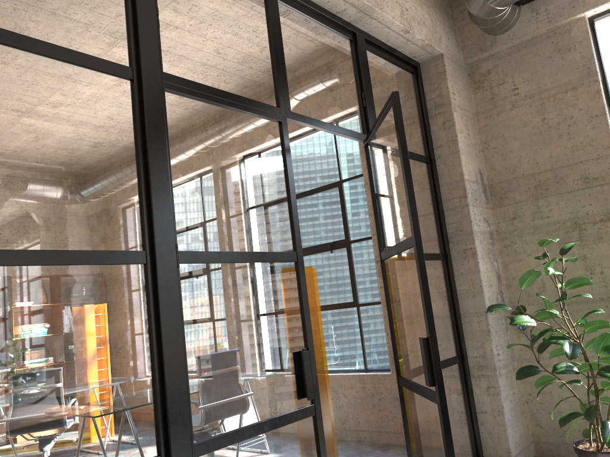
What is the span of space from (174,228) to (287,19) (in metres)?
1.58

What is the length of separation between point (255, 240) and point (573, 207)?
260cm

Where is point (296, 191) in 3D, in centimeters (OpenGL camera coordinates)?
(-9, 40, -574)

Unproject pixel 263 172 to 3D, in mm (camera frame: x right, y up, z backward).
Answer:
(-207, 282, -2643)

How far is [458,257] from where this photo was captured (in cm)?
397

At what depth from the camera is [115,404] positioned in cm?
184

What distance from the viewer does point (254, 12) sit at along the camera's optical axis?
283cm

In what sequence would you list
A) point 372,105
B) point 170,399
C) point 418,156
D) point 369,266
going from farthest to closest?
point 369,266 > point 418,156 > point 372,105 > point 170,399

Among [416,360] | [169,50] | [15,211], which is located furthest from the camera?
[416,360]

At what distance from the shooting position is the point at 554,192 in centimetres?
396

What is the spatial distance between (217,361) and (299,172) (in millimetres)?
3714

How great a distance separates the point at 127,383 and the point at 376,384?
340cm

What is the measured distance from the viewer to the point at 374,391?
491 centimetres

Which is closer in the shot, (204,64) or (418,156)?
(204,64)

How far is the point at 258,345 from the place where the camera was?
240 cm

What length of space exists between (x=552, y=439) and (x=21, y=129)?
157 inches

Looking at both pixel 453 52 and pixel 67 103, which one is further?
pixel 453 52

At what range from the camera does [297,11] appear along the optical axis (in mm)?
3127

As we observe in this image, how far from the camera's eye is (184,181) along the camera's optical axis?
226 cm

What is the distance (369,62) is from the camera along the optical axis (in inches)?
145

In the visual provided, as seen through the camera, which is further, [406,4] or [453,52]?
[453,52]

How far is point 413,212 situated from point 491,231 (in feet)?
6.10

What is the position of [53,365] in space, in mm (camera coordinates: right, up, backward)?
(-812, -442, -1709)
